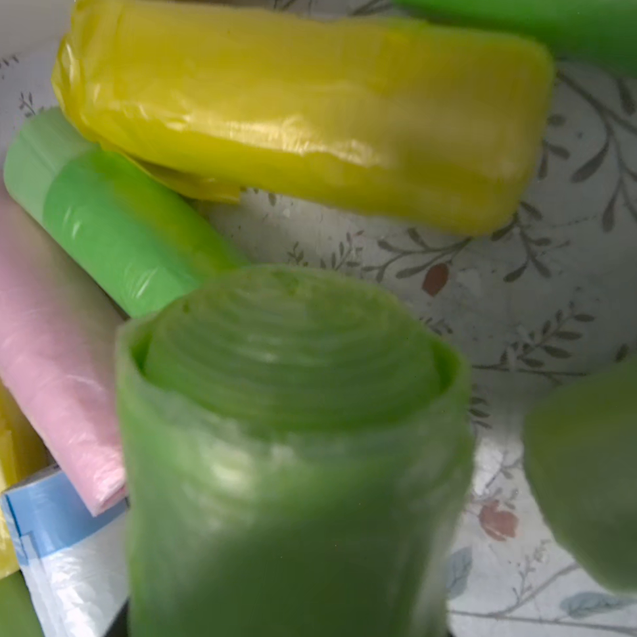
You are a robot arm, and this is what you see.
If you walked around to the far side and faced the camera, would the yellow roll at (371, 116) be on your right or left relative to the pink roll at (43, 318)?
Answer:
Left.
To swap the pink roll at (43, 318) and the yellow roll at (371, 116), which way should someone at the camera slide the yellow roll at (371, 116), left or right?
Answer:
Left.
